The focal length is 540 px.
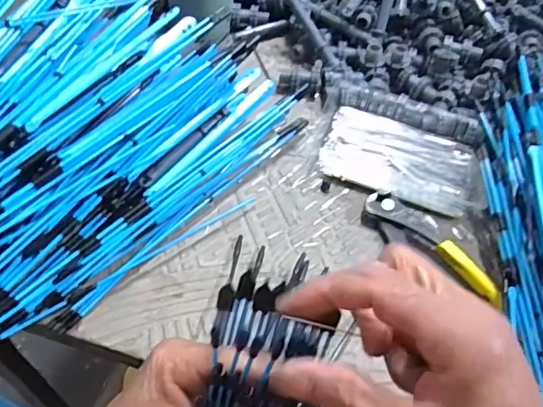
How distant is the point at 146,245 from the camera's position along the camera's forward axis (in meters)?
0.391

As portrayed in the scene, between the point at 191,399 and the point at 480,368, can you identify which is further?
the point at 191,399

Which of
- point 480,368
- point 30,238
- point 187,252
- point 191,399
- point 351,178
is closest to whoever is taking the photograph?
point 480,368

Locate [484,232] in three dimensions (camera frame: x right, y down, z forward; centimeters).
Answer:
(16.8, 2.3, 42.6)

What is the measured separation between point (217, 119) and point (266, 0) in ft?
0.609

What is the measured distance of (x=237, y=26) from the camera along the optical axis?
54.6 centimetres

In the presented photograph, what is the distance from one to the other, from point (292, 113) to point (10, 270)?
0.277 m

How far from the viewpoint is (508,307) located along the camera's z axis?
14.26 inches

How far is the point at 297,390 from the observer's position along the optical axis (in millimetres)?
201

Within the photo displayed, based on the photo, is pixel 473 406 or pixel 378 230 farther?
pixel 378 230

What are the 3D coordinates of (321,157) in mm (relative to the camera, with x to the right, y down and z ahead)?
(42, -39, 455)

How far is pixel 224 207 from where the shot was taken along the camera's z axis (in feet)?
1.399

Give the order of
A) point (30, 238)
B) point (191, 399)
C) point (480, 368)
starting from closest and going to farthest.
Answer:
point (480, 368) → point (191, 399) → point (30, 238)

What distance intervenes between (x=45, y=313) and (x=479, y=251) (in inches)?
12.52

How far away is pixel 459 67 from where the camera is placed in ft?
1.694

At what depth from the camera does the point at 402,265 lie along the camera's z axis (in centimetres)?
22.4

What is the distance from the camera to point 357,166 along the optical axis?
1.489ft

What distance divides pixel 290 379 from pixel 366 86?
34.2cm

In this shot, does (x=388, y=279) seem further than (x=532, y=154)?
No

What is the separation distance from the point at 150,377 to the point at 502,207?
11.09 inches

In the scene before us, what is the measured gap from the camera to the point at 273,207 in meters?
0.426

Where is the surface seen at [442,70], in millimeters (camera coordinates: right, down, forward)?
(161, -126, 511)

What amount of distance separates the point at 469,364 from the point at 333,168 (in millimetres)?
278
